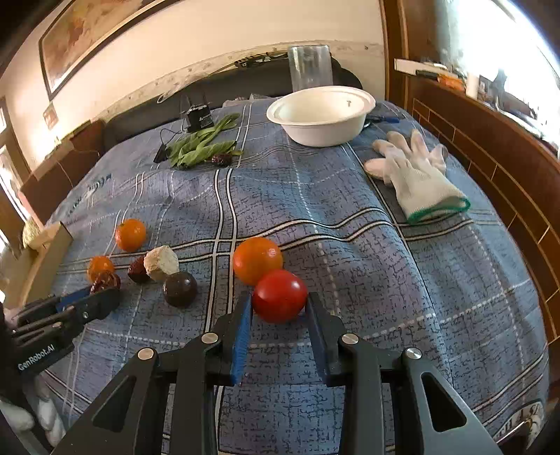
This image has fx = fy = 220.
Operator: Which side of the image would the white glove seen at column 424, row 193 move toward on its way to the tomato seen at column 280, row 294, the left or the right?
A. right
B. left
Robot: B. left
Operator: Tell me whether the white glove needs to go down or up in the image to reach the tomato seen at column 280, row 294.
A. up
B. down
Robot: B. down
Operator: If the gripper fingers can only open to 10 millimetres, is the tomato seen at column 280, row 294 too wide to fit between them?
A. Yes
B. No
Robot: A. Yes
